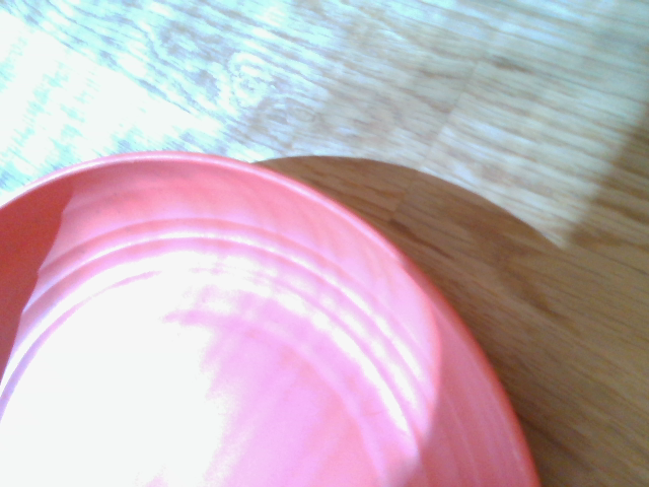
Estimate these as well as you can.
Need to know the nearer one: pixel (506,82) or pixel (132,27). pixel (506,82)
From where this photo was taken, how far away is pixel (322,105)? about 178 millimeters
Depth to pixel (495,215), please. about 160 millimeters
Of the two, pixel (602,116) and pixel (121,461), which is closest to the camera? pixel (602,116)
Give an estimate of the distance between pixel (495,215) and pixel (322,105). about 58 millimeters
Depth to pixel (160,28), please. about 198 millimeters
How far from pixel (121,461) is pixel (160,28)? about 133 millimeters
